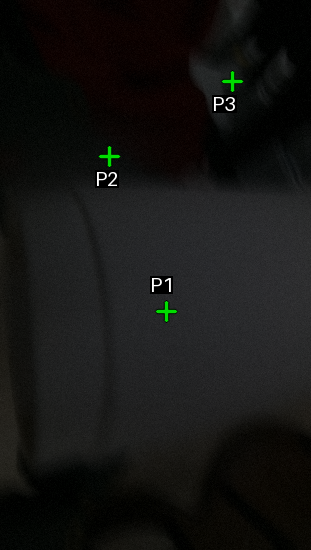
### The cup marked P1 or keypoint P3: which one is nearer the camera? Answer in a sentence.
The cup marked P1 is closer.

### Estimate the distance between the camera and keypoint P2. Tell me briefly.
Maybe 6.9 cm.

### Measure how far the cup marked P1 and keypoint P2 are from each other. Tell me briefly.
Best guess: 4.1 cm.

